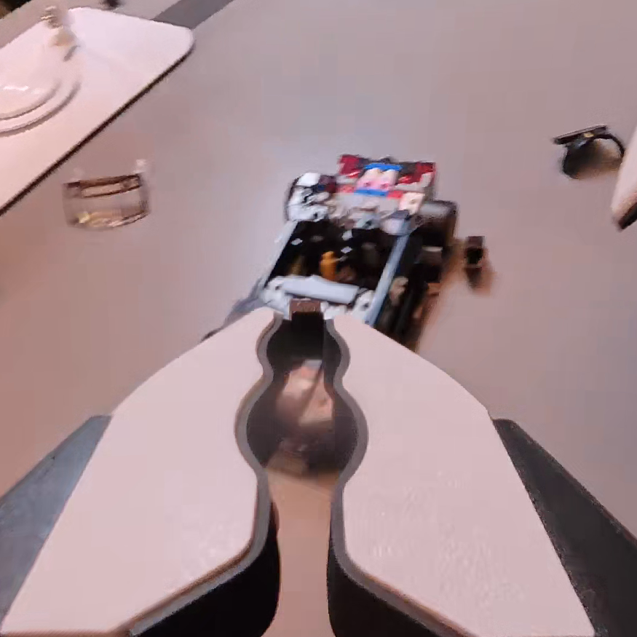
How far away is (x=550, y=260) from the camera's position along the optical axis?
0.878ft

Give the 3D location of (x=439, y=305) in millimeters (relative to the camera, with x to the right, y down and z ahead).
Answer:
(53, -5, 263)

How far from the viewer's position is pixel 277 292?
24.8 centimetres

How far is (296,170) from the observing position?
1.108ft

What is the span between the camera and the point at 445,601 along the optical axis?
0.065 meters

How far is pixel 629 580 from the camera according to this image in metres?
0.068

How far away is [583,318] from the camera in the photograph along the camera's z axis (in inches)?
9.69

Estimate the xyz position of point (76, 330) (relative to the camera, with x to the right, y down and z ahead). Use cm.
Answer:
(-12.2, 0.7, 29.2)

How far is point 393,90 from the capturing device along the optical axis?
1.205 feet

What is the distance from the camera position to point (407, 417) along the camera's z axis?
9.4 centimetres

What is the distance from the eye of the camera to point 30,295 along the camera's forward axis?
0.313m
